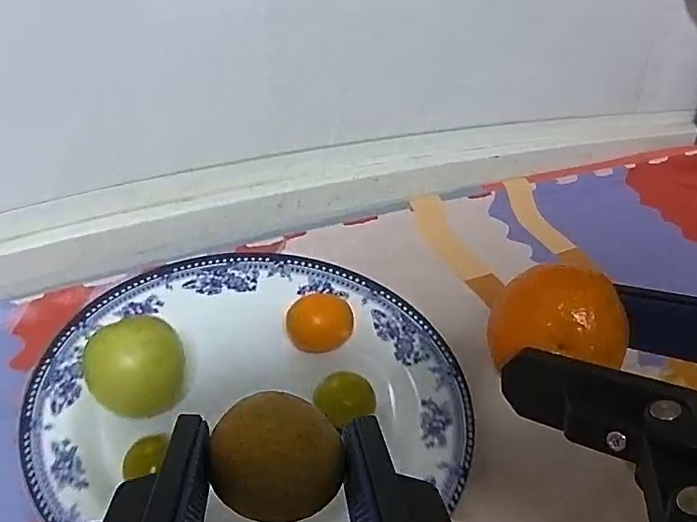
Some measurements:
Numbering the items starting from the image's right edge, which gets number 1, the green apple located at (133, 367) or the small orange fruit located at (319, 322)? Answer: the small orange fruit
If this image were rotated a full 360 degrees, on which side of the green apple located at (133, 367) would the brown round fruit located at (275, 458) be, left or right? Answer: right
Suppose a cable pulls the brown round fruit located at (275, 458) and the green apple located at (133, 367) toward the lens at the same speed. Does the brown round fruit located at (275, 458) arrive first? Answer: yes
